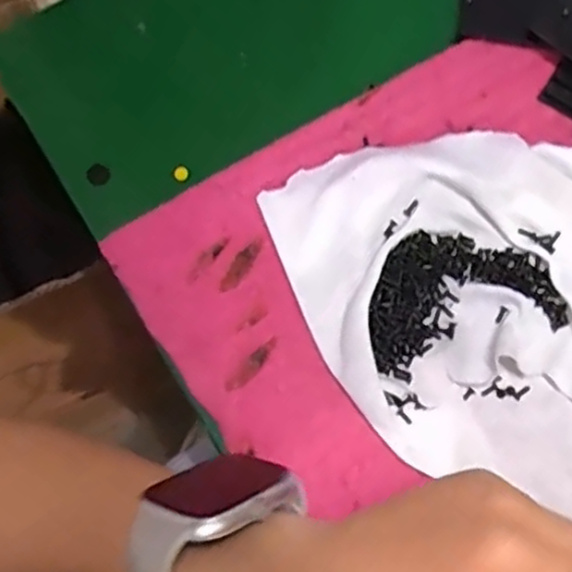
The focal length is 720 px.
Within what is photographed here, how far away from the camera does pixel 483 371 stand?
312mm

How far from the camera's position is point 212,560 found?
0.754 ft

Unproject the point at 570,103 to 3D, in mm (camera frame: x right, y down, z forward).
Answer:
(140, -89, 340)

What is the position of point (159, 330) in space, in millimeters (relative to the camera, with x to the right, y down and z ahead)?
(-57, 21, 341)

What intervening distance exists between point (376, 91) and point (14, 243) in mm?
834

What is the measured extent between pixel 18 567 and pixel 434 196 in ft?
0.81

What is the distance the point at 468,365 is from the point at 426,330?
0.080ft

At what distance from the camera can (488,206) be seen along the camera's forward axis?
0.33 m

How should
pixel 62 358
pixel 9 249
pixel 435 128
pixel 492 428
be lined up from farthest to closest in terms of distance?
pixel 9 249 → pixel 62 358 → pixel 435 128 → pixel 492 428

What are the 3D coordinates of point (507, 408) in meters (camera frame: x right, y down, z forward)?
(0.099, 0.055, 0.308)

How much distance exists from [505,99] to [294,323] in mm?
153

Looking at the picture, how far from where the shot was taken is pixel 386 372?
315 mm

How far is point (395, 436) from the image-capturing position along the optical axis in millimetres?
311

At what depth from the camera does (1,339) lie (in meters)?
0.67

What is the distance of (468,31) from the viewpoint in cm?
36.0

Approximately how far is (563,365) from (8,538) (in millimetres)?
253

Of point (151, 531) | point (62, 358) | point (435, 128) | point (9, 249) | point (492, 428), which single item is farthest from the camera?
point (9, 249)

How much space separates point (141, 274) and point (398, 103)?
150 mm

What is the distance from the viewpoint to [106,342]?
0.82 meters

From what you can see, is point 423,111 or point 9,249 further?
point 9,249

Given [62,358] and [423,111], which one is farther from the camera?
[62,358]

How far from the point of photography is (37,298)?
2.108 feet

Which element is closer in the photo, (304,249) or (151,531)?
(151,531)
